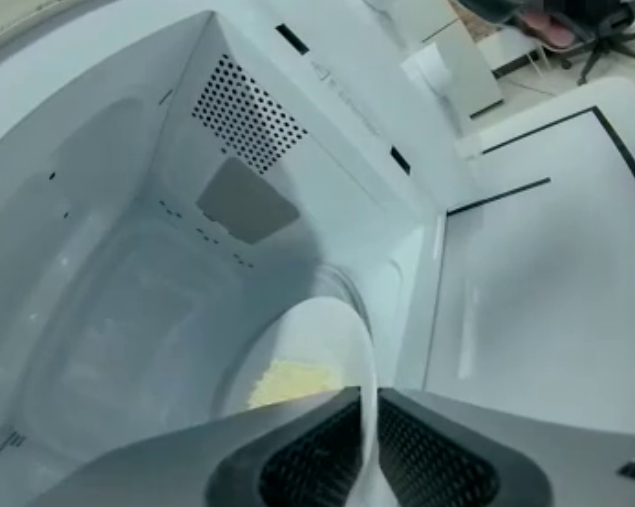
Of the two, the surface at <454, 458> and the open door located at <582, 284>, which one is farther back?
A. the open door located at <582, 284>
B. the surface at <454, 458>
A.
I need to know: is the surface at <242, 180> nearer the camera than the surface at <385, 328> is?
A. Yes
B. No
B.
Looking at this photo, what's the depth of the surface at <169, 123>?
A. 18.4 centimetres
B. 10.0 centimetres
A.
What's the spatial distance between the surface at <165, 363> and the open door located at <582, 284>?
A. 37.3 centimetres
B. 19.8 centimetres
A.
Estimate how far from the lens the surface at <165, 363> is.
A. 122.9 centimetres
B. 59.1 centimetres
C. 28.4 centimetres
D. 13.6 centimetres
C.
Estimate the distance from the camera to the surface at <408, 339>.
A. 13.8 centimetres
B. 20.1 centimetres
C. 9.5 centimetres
A.
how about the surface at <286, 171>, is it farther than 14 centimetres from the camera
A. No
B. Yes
B.
